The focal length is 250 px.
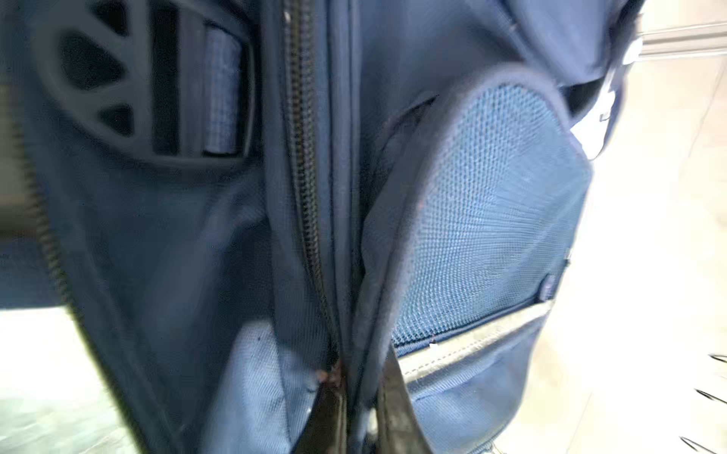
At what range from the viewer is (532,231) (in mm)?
123

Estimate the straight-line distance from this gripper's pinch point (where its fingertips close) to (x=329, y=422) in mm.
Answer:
33

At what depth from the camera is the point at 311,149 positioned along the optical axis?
0.211 feet

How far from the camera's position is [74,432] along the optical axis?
0.305 ft

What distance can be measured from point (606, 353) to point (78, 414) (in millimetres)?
772

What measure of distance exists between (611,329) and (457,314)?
649 mm

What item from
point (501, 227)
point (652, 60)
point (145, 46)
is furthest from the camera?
point (652, 60)

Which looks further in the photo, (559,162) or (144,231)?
(559,162)

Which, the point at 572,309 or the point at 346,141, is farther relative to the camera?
the point at 572,309

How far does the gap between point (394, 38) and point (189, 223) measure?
0.072 m

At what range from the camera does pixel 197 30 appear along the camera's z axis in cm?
5.6

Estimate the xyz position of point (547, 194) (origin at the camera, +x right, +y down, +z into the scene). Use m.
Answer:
(0.081, -0.010, 0.111)

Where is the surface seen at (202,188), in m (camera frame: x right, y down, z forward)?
(-0.044, -0.008, 0.070)

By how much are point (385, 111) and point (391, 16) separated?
0.022 meters

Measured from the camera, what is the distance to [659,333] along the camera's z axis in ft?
1.573

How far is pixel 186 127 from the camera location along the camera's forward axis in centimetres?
6.1

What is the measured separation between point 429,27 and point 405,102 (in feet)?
0.066

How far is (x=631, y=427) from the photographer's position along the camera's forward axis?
19.45 inches

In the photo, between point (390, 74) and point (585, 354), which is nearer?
point (390, 74)

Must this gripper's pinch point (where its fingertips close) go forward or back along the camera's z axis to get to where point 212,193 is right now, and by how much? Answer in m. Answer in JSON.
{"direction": "back", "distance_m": 0.023}

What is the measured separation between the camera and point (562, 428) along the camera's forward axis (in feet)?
1.857

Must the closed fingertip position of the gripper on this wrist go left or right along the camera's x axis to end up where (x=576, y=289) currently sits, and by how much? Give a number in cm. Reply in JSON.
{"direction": "right", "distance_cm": 47.9}

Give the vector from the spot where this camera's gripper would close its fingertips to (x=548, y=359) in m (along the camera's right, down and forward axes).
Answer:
(0.434, 0.258, 0.498)

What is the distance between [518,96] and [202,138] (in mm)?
84

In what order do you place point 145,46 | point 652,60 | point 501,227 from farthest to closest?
point 652,60 > point 501,227 > point 145,46

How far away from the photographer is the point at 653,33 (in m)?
0.489

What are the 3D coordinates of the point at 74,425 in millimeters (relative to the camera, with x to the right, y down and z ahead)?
(-105, 71, 92)
